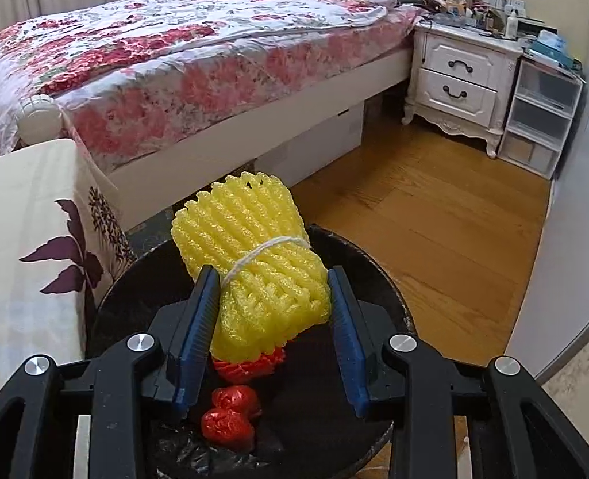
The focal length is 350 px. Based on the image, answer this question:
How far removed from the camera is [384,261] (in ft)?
3.563

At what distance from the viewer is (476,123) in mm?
1481

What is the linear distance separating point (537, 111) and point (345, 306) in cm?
174.2

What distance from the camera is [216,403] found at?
0.317m

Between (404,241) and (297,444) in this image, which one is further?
(404,241)

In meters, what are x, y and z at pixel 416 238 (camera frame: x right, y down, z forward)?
(0.412, 0.006, 1.154)

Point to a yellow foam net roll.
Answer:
(252, 254)

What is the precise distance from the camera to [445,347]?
0.857 m

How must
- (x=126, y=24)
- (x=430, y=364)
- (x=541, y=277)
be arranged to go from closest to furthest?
(x=430, y=364), (x=541, y=277), (x=126, y=24)

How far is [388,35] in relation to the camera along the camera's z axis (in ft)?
4.185

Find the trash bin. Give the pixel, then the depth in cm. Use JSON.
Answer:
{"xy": [364, 271], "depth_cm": 33.2}

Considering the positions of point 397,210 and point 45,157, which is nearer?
point 45,157

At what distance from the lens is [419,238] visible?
115.9 centimetres

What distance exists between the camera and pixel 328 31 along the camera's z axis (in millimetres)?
1027

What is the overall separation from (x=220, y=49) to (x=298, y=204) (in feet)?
2.117

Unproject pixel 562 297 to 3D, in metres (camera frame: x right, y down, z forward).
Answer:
(0.517, 0.133, 0.536)

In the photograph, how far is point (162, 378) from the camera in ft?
0.237

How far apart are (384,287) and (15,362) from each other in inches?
11.75

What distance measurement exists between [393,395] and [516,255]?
1264 millimetres
